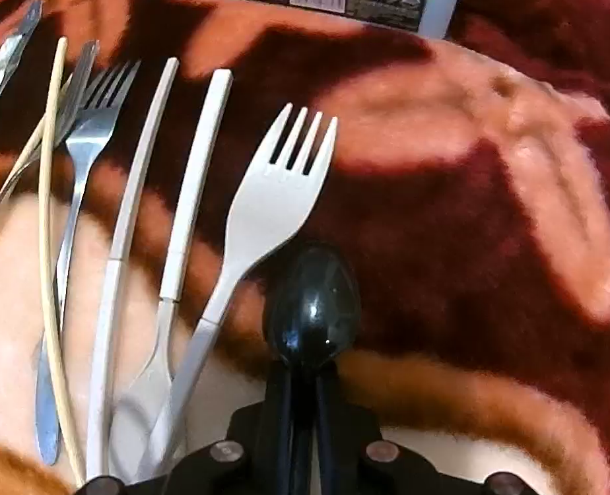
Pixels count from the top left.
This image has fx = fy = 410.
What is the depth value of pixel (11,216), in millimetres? 141 millimetres
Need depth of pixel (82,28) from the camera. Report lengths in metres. 0.167 metres
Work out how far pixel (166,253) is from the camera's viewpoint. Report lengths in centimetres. 13.3 centimetres
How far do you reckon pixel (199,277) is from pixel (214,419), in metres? 0.046 metres
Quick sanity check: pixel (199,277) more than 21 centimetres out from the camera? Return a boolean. False
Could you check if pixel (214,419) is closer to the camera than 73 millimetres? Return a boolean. False
